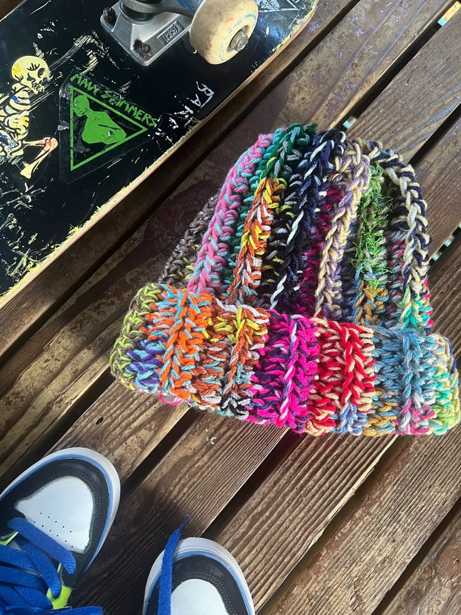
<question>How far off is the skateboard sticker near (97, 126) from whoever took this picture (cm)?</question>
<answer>48.6</answer>
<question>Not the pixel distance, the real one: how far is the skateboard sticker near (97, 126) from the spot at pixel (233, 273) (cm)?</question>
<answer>17.2</answer>
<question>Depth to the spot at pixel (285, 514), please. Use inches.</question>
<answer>19.5</answer>
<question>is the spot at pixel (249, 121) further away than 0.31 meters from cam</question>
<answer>yes</answer>
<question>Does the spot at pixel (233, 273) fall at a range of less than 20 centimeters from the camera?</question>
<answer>no</answer>
